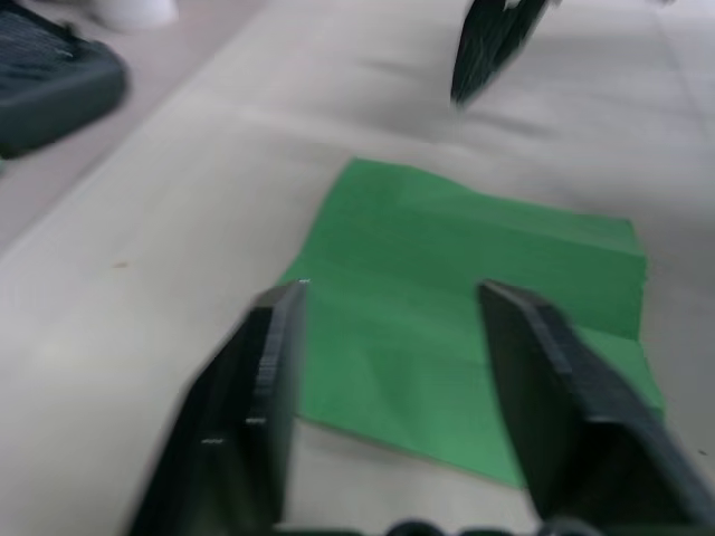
> In three-dimensional space, how far apart are the spot at pixel x=550, y=306 and the spot at pixel x=45, y=38? [m] Round it. Answer in JSON.
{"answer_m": 0.36}
> Can you tell how much farther the camera is from the spot at pixel x=179, y=204 than from the spot at pixel x=550, y=306? [m] Round it. Answer in JSON.
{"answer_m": 0.16}
> I'd like the distance from the camera to the spot at pixel x=85, y=49. [m] Round it. Answer in JSON.
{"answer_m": 0.29}
> Give me the direct distance from the spot at pixel x=179, y=204 to the spot at pixel x=616, y=222. [m] Round it. Answer in JSON.
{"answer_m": 0.23}
